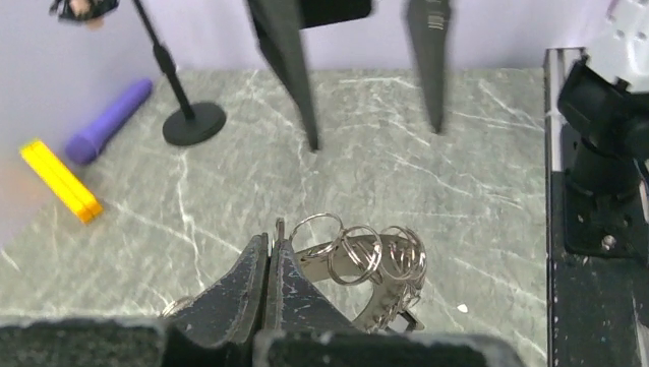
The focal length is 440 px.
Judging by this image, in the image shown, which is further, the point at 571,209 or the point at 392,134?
the point at 392,134

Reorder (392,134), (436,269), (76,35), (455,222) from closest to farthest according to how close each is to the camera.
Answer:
(436,269)
(455,222)
(392,134)
(76,35)

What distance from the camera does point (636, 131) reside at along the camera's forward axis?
0.394m

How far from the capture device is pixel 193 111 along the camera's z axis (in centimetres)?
74.9

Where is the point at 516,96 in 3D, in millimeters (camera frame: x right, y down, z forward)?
(272, -124, 649)

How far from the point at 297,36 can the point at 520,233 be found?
39.8 centimetres

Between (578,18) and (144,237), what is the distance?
69.0 centimetres

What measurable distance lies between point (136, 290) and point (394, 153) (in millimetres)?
376

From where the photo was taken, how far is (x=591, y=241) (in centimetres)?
45.1

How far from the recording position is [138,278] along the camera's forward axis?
527 millimetres

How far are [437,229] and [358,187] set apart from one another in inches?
4.63

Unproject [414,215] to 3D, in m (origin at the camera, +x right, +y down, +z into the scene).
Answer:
(0.104, 0.037, 0.525)

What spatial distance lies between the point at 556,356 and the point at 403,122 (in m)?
0.365

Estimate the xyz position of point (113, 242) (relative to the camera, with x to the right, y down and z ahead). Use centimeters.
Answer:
(-28.9, 8.1, 57.8)

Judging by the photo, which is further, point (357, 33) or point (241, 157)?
point (357, 33)

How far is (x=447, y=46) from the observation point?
0.170 m

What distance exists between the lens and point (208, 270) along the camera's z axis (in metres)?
0.516

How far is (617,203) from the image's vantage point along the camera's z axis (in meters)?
0.471

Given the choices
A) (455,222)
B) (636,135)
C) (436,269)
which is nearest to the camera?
(636,135)

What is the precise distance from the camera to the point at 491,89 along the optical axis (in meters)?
0.669

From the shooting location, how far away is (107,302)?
0.507 meters

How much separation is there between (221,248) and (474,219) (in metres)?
0.302

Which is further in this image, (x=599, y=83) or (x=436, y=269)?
(x=436, y=269)
